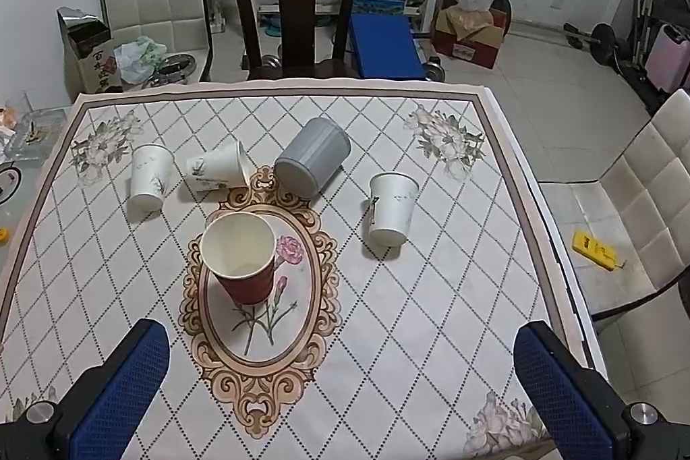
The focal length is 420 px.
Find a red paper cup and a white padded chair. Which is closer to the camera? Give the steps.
Red paper cup: pixel (241, 254), depth: about 47.9 cm
White padded chair: pixel (674, 192), depth: about 85.1 cm
Compare the depths: 47.9 < 85.1
Closer to the camera: red paper cup
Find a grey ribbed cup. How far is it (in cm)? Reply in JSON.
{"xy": [313, 156], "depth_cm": 60.5}
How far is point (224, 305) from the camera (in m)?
0.53
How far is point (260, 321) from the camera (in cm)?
52.1
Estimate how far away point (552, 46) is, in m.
2.63
